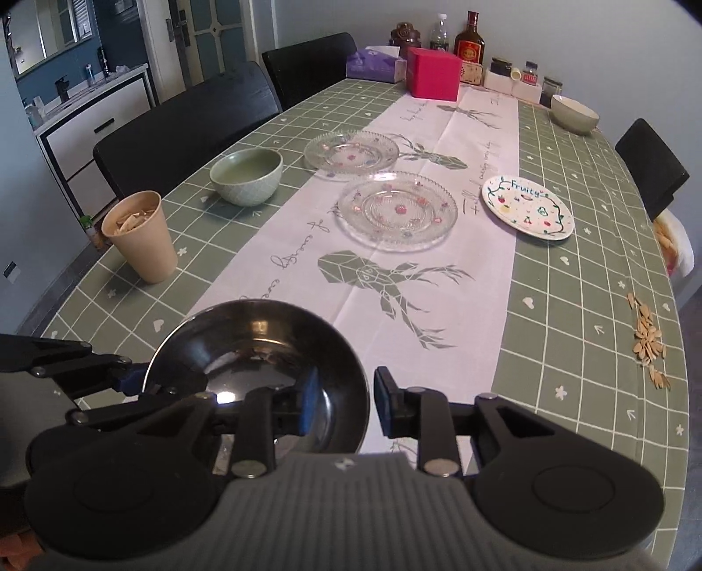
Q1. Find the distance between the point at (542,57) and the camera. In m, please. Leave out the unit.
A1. 0.697

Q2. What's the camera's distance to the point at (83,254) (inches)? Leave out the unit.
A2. 54.1

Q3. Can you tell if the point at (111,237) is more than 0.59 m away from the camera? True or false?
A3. False

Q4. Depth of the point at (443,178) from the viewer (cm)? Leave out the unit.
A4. 45.8

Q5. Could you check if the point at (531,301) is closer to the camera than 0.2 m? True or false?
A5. False

